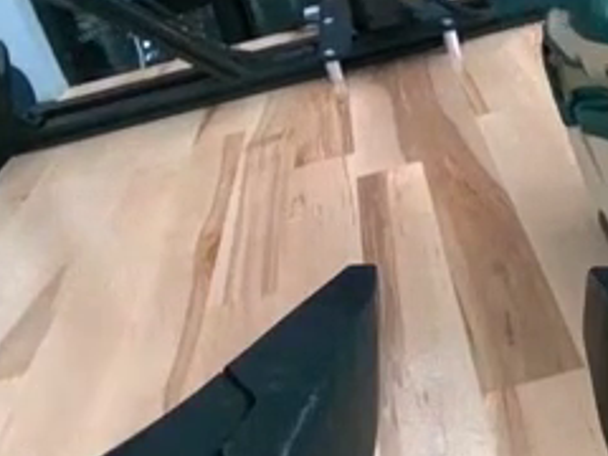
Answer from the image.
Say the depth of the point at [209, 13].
43.0 inches.

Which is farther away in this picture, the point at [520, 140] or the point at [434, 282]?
The point at [520, 140].

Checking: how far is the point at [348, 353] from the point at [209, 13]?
41.8 inches.

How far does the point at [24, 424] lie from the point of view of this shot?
16.3 inches.

